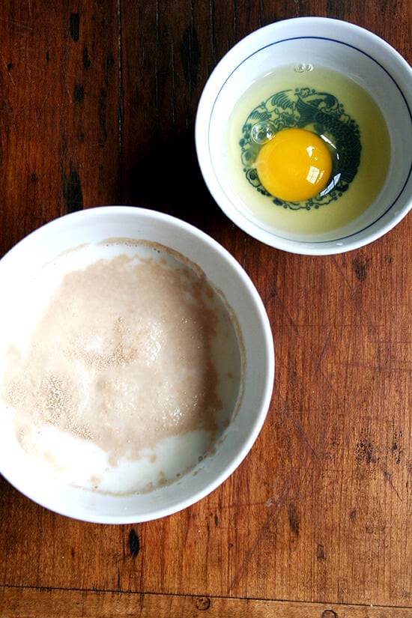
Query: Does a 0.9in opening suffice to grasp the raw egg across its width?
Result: no
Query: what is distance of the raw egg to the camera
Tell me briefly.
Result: Roughly 19.0in.
